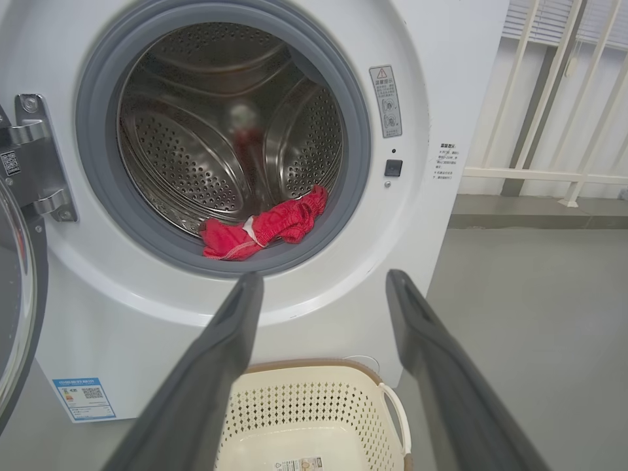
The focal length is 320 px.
Report the point-to-point distance between the drum at (186, 150) and the spot at (38, 129). (in inches) Just the number.
Answer:
15.8
Check: the drum at (186, 150) nearer than 20 inches to camera? (yes/no)
Answer:
No.
farther from camera: the spot at (589, 440) than the spot at (115, 313)? (yes/no)
Answer:
Yes.
In terms of distance to the camera, which is greater: the spot at (38, 129) or the spot at (568, 428)?
Answer:
spot at (568, 428)
